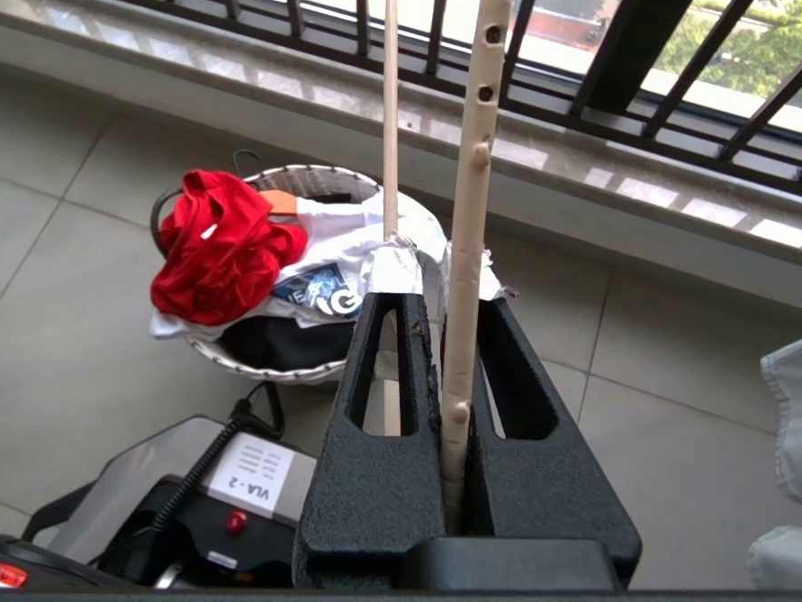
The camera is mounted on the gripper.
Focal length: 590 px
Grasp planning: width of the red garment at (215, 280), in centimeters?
18.6
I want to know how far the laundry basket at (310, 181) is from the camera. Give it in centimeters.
96.7
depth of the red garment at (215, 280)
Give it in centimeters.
79.4
